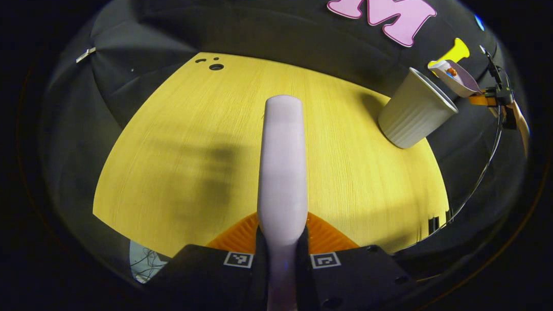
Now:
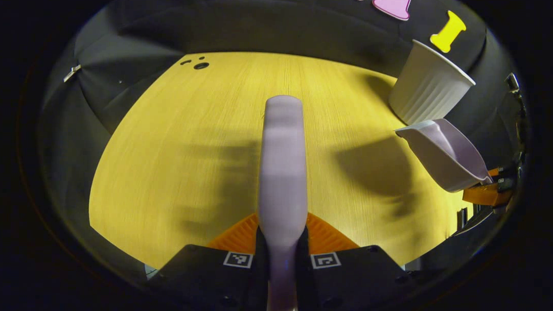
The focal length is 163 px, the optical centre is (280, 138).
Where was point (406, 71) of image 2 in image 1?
[399, 93]
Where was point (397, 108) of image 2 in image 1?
[384, 127]
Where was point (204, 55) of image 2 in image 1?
[219, 56]
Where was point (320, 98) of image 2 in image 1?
[320, 112]
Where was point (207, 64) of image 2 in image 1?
[221, 66]
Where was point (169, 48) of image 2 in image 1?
[186, 44]
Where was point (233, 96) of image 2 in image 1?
[247, 102]
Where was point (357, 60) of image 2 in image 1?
[356, 78]
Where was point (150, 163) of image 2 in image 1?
[168, 155]
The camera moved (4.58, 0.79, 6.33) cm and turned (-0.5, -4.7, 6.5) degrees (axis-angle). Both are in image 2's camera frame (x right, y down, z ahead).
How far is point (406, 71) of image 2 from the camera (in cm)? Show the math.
Match in image 1: (399, 93)
Lens distortion: too large to triangulate
Estimated depth ≈ 30.7 cm
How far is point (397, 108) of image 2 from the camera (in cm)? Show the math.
Match in image 1: (384, 127)
Lens distortion: too large to triangulate
Estimated depth ≈ 38.1 cm
